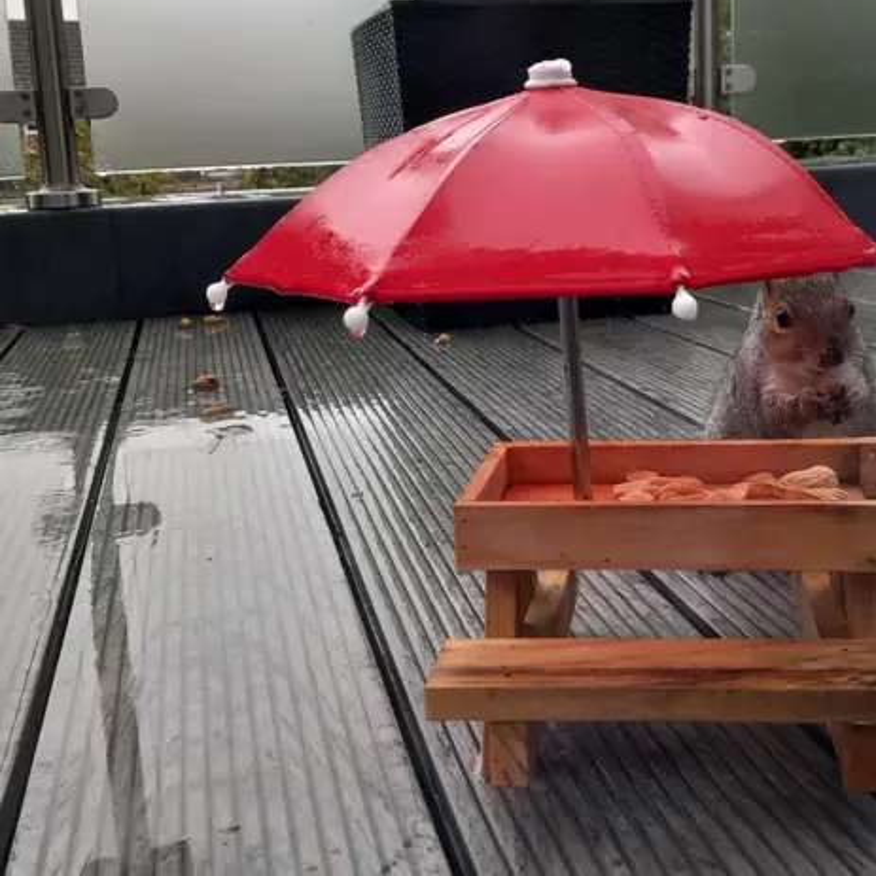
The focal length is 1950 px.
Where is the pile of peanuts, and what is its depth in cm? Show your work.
Position in the image: (736, 492)
Opposite edges: (613, 489), (842, 489)
Span in the image = 842 - 613 = 229 px
True span: about 11.3 cm
Distance from the camera = focal length * true span / span in the image = 1950 * 11.3 / 229 = 96.2 cm
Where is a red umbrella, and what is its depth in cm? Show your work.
Position in the image: (559, 214)
Opposite edges: (207, 294), (825, 197)
Span in the image = sqrt((825 - 207)^2 + (294 - 197)^2) = 626 px
True span: about 25.8 cm
Distance from the camera = focal length * true span / span in the image = 1950 * 25.8 / 626 = 80.4 cm
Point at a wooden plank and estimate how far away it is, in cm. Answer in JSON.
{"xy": [691, 680], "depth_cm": 85.4}
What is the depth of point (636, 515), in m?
0.892
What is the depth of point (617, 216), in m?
0.783
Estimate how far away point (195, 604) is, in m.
1.102
